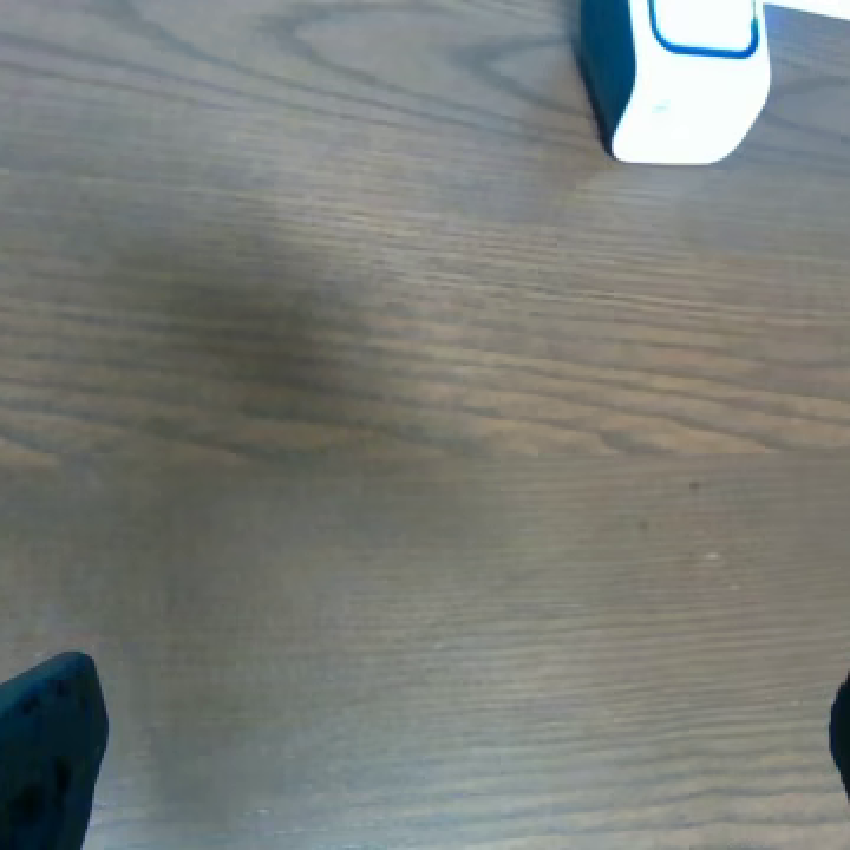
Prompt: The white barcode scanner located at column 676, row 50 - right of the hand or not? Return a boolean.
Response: true

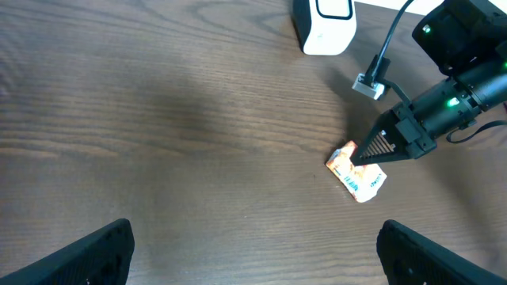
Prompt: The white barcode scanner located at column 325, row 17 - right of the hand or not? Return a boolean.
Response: true

